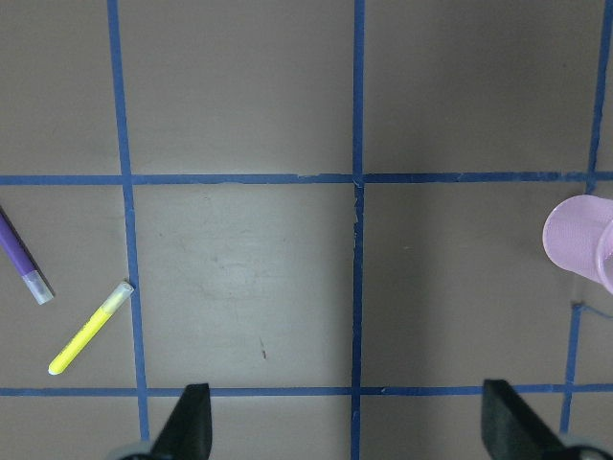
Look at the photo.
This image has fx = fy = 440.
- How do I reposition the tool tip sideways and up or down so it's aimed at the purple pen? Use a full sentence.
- To aim the arm at the purple pen, jog it 329 mm left and 14 mm up.
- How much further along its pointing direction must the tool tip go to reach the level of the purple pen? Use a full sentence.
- The gripper's remaining advance to be level with the purple pen is 306 mm.
